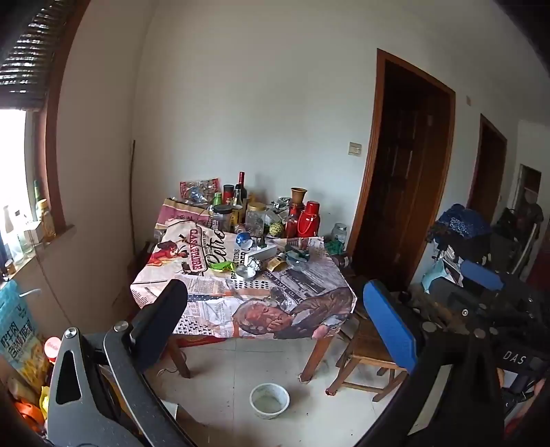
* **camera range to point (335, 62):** 100.4 cm
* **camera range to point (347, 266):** 130.9 cm
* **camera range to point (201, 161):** 118.1 cm
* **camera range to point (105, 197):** 87.3 cm
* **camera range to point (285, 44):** 94.1 cm
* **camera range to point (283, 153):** 121.9 cm
